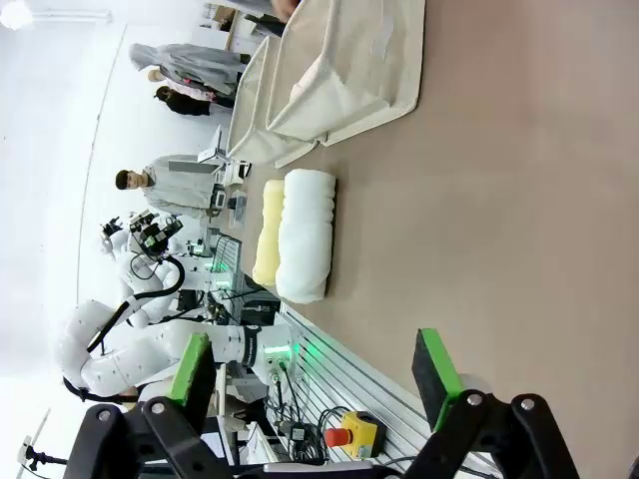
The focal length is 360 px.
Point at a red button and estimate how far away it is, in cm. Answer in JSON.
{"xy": [335, 438], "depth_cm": 60.5}
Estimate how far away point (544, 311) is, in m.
0.239
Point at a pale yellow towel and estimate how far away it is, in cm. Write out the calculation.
Pixel: (267, 259)
Edge pixels: (263, 284), (277, 180)
Apparent size = sqrt((277 - 263)^2 + (284 - 180)^2) = 105 px
Physical size ≈ 20.6 cm
Depth = focal length * physical size / apparent size = 360 * 20.6 / 105 = 70.6 cm
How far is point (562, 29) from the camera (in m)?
0.219
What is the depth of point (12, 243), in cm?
375.9
